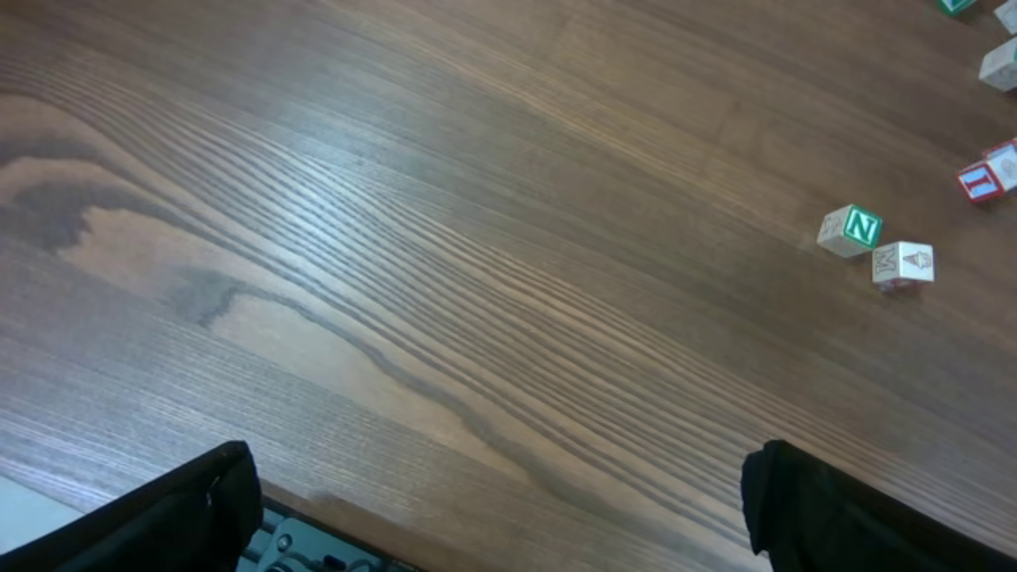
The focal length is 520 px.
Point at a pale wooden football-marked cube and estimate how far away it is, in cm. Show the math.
Position in the image: (849, 231)
Opposite edges: (840, 254), (859, 209)
Size in pixels = sqrt((859 - 840)^2 + (254 - 209)^2) = 49 px
Physical size: about 3.9 cm
Distance = focal length * physical size / size in pixels = 520 * 3.9 / 49 = 41.4 cm
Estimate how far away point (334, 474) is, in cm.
37.1
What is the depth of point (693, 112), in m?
0.449
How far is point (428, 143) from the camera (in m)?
0.420
